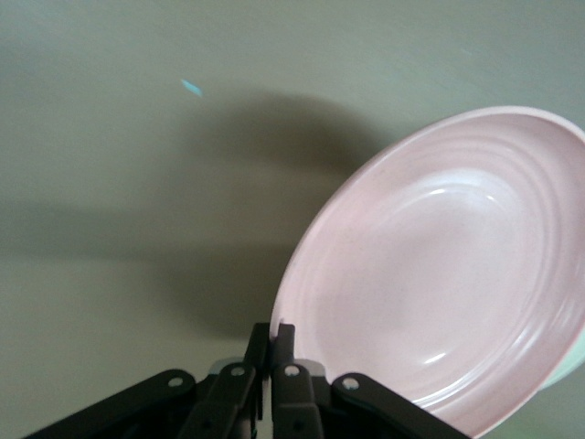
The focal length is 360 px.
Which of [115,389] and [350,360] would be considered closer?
[350,360]

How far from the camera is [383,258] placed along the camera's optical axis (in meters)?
0.17

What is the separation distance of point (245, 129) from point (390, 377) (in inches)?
6.93

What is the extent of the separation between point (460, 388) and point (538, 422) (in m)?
0.29

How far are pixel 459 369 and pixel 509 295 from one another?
2.02 inches

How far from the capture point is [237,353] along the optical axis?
11.92 inches

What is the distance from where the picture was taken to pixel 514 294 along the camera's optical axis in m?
0.20

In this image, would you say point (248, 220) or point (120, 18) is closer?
point (120, 18)

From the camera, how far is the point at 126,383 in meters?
0.29

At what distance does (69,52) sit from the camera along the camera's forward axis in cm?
19.9

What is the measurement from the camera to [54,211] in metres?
0.23

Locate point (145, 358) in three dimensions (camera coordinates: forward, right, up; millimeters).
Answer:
(285, -121, -109)

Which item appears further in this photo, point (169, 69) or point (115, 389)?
point (115, 389)

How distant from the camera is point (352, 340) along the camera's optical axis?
7.18 inches

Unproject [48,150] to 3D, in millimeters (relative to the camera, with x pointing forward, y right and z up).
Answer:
(215, -151, 45)

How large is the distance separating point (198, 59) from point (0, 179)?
5.57 inches

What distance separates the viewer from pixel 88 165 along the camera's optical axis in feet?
0.73

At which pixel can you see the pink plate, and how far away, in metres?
(448, 265), 0.182 metres
